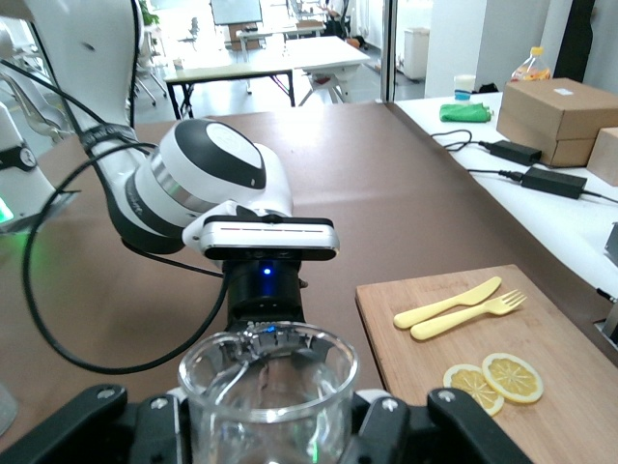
[request] Do you think the surface at 261,225 or the surface at 23,204 is closer to the camera?
[reply] The surface at 261,225
[request] Determine whether the surface at 260,170 is positioned at a distance of less than 66 centimeters from the camera. Return a boolean.
[reply] True
[request] Please determine whether the surface at 427,208 is closer to the camera than the surface at 70,347. Return a boolean.
[reply] False
[request] The surface at 422,197 — depth (centimeters)?
[reply] 76.8 centimeters
[request] Checking: how far is the surface at 455,194 from my camera right now (centimeters)?
[reply] 76.6 centimeters
